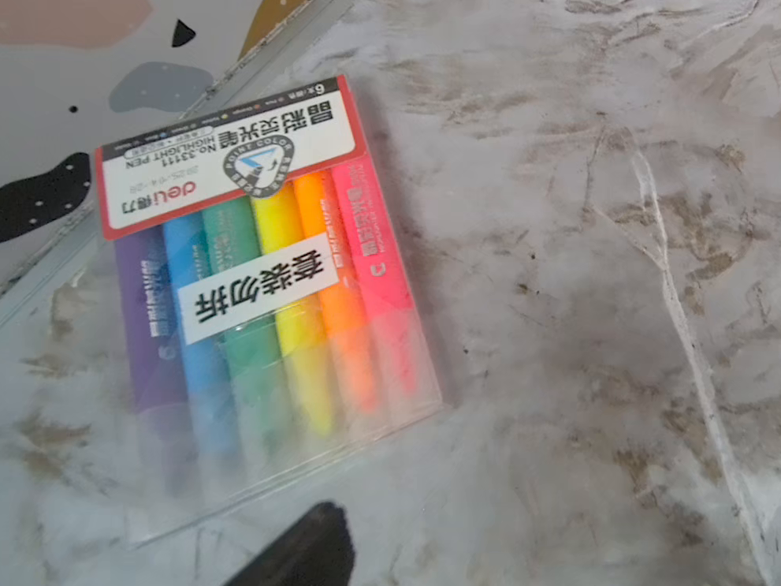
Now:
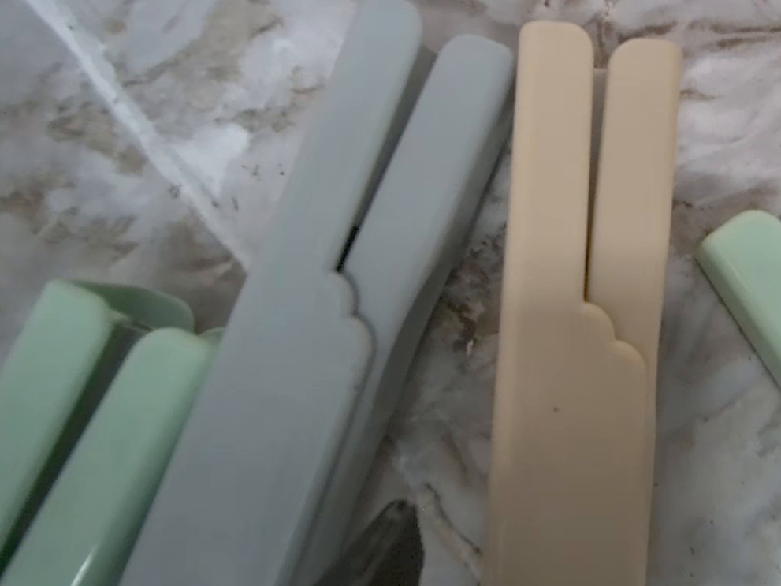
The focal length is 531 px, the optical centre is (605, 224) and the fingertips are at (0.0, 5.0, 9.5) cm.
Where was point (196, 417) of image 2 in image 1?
out of view
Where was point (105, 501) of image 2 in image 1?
out of view
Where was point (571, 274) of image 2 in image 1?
out of view
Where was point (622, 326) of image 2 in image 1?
out of view
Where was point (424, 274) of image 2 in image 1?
out of view
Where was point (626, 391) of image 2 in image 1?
out of view
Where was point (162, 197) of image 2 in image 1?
[726, 511]
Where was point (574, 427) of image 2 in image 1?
out of view
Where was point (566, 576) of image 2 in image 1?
out of view
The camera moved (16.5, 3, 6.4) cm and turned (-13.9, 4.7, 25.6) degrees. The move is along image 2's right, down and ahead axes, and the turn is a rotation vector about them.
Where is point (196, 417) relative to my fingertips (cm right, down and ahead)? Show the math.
In image 1: out of view, so can't triangulate
Depth ≈ 10.1 cm
Right of the camera ≈ -7.8 cm
Down from the camera ≈ 3.4 cm
From the fingertips = (right, down, depth) - fingertips = (-7.8, 3.4, 10.1) - (0.0, 5.0, 9.5) = (-7.8, -1.6, 0.6) cm
Between the fingers? no
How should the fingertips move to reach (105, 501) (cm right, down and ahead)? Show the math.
In image 1: out of view, so can't triangulate
Depth ≈ 10.2 cm
Right of the camera ≈ -9.6 cm
Down from the camera ≈ 5.0 cm
From the fingertips = (right, down, depth) - fingertips = (-9.6, 5.0, 10.2) - (0.0, 5.0, 9.5) = (-9.6, 0.0, 0.7) cm
Between the fingers? no
